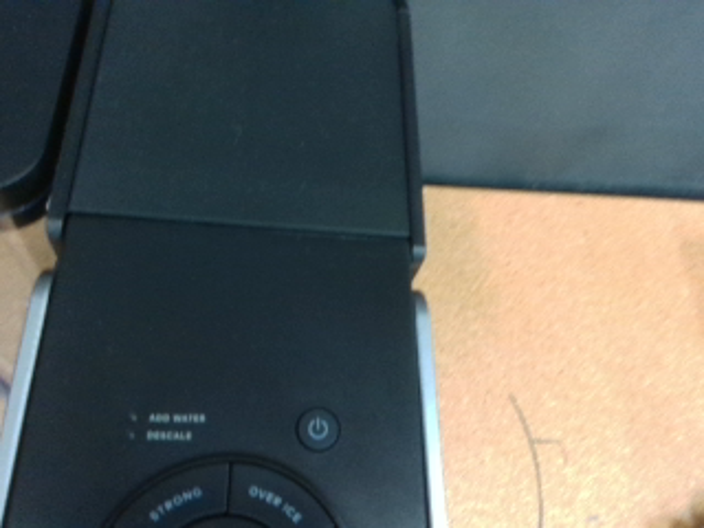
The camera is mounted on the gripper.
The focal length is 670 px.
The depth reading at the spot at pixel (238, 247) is 21.3 centimeters.
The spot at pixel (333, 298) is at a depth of 21.0 centimeters.
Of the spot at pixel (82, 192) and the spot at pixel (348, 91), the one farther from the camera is the spot at pixel (348, 91).
